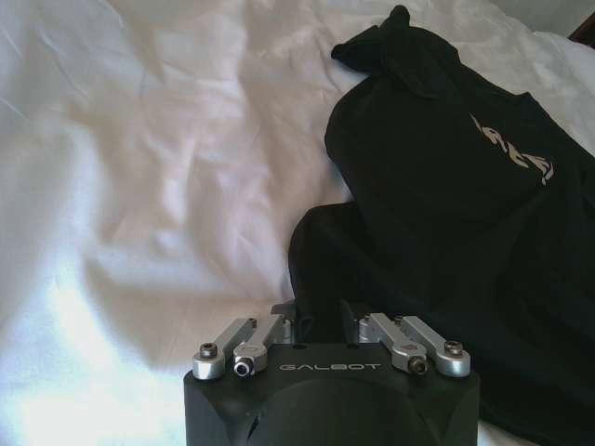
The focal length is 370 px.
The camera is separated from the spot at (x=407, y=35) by 522 mm.
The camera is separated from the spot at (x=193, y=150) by 256 mm.
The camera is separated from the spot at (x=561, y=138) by 638 mm.
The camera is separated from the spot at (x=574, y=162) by 594 mm.
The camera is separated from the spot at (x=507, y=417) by 223 mm.
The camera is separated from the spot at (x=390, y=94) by 418 mm.
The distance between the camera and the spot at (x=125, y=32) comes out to 285 mm.
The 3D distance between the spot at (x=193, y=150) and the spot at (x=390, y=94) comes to 259 mm.
